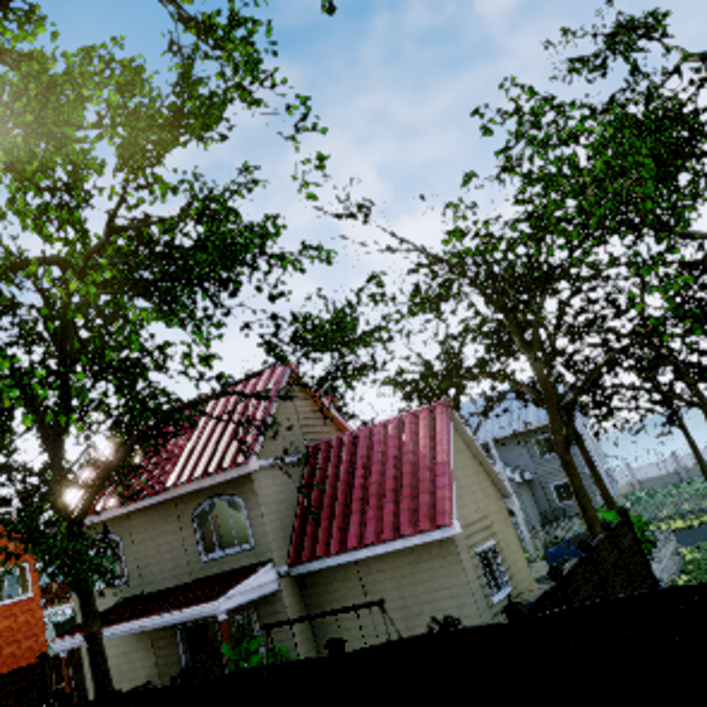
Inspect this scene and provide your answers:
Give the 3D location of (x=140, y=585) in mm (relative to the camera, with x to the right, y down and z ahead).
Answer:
(-7049, 7203, 25849)

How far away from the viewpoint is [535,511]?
56879mm

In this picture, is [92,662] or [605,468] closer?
[92,662]

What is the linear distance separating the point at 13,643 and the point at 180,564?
44.4 ft

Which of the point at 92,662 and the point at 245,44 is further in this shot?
the point at 245,44

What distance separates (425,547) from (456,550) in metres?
0.86

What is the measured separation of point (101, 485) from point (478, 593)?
1107 cm

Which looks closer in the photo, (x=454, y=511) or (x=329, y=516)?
(x=454, y=511)

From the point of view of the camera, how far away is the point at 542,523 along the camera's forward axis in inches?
2238

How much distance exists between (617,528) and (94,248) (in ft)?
48.9

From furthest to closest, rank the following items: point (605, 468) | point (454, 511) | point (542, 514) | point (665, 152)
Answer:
1. point (605, 468)
2. point (542, 514)
3. point (454, 511)
4. point (665, 152)

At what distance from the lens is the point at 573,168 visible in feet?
36.3

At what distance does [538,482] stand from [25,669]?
3806 cm

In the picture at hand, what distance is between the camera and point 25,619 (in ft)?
113

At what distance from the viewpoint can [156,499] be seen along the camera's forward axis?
2514 centimetres

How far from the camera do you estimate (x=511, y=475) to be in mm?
55270

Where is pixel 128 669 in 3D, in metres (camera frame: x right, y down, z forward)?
(-7.34, 9.66, 25.89)

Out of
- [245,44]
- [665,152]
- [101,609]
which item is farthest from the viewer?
[101,609]

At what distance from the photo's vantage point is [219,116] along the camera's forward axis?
1285cm

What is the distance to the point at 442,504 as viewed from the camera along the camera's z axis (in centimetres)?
2309

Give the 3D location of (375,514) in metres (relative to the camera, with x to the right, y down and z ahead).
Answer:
(0.36, 4.36, 24.10)

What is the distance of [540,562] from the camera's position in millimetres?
43189

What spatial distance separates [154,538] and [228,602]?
5.28 meters
